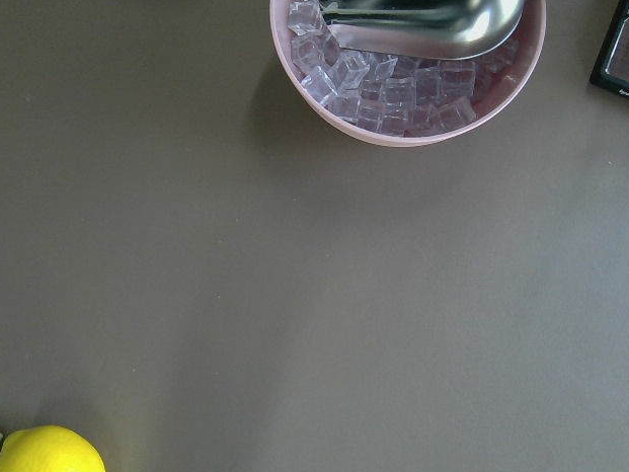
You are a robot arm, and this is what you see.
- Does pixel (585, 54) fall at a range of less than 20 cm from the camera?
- No.
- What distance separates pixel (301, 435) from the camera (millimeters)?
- 393 mm.
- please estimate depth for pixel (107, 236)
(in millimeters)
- 414 mm.
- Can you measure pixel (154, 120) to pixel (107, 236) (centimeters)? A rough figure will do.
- 11 cm.
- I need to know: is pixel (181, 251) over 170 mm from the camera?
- Yes.
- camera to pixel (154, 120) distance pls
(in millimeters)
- 425 mm.
